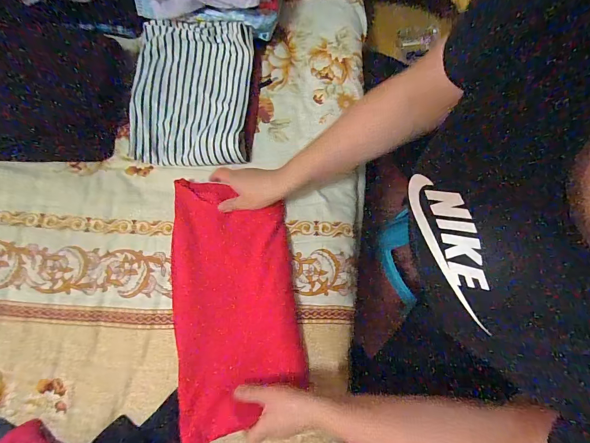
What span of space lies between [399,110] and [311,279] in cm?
27.6

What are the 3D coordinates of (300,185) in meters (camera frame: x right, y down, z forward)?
(0.007, -0.051, 0.444)

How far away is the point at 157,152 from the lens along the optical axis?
21.17 inches

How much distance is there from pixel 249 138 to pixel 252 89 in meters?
0.10

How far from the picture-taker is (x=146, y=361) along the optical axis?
0.47 metres

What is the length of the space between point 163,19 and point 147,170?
25.6 cm

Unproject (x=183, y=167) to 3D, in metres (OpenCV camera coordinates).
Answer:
(-0.194, -0.095, 0.542)

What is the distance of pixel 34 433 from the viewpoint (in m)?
0.45

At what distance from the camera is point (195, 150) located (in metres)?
0.53

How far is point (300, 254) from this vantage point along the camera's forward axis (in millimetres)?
505

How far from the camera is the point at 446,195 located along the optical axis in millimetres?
282

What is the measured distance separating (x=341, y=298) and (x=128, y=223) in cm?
37.0

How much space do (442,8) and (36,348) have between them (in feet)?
3.58

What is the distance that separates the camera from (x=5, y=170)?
1.716ft

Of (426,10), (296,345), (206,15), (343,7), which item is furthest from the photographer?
(426,10)

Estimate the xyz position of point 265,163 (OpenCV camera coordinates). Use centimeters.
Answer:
(-5.0, -10.0, 53.7)

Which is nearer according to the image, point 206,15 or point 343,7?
point 206,15

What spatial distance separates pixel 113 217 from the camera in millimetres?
519

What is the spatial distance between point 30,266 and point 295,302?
0.42 metres

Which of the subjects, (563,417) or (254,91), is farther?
(254,91)

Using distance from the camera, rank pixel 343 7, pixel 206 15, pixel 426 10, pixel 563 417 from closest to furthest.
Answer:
pixel 563 417, pixel 206 15, pixel 343 7, pixel 426 10

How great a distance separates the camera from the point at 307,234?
51.4cm

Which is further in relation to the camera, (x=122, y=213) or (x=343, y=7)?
(x=343, y=7)
